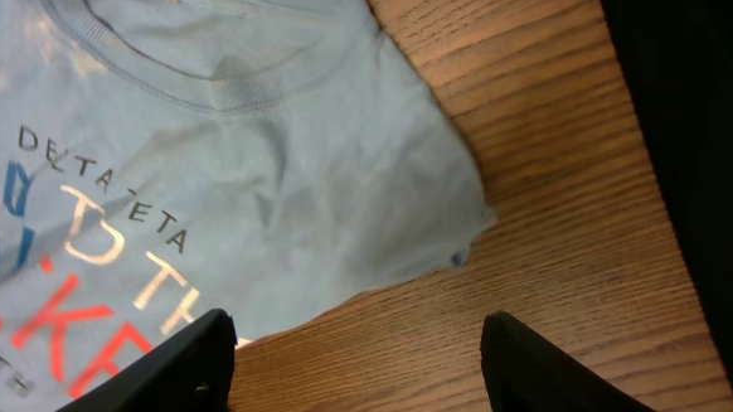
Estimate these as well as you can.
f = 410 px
Is the separation between the T-shirt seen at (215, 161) and the tool tip below 20 centimetres? (Y/N) -> Y
